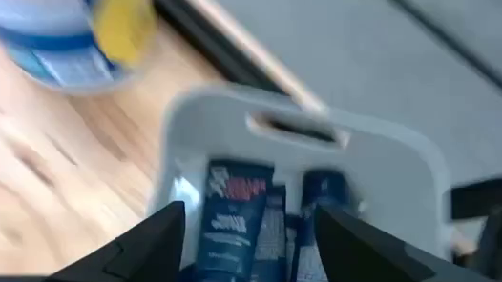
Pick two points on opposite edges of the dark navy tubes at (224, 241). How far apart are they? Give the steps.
Real size ~ 3.0 cm
Opposite edges: (199, 238), (254, 246)
Size in the image = sqrt((254 - 199)**2 + (246 - 238)**2) = 56 px
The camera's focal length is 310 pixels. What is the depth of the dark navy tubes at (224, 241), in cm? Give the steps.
Distance from the camera = focal length * real size / size in the image = 310 * 3.0 / 56 = 16.6 cm
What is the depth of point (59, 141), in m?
0.216
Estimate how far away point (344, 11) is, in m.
1.436
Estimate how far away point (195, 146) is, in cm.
18.7
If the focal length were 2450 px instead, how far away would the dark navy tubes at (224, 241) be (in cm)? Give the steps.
Distance from the camera = focal length * real size / size in the image = 2450 * 3.0 / 56 = 131.2 cm
